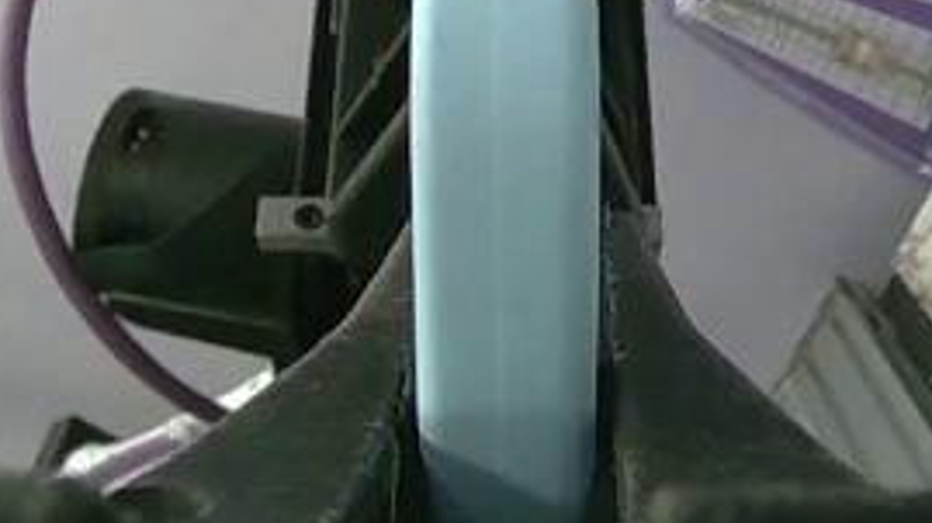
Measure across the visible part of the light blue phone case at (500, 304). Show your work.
Actual size ≈ 1.2 cm
Endpoints: (415, 306), (596, 303)
Size in the image = sqrt((596 - 415)^2 + (306 - 303)^2) = 181 px
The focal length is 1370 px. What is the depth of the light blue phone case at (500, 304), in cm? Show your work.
Distance = focal length * actual size / size in the image = 1370 * 1.2 / 181 = 9.1 cm
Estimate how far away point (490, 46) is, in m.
0.093
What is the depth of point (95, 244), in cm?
33.8
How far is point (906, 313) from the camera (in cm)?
71.4
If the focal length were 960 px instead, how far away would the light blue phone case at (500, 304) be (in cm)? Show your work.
Distance = focal length * actual size / size in the image = 960 * 1.2 / 181 = 6.4 cm
